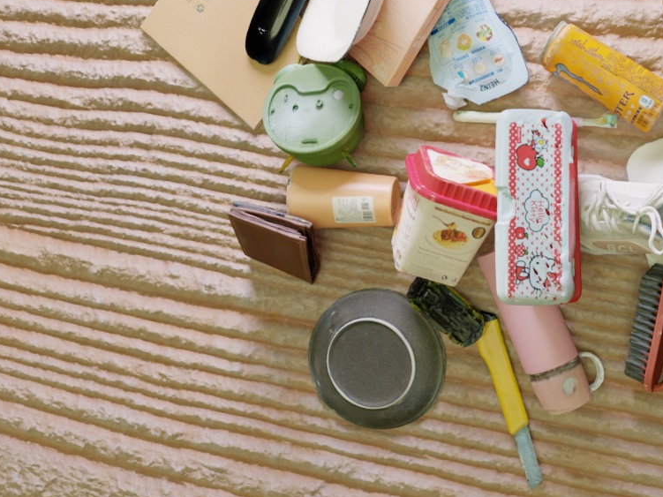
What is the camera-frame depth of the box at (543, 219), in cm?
84.4
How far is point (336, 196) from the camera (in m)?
0.925
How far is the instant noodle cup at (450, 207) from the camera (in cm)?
91.3
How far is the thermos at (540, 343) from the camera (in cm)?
92.6
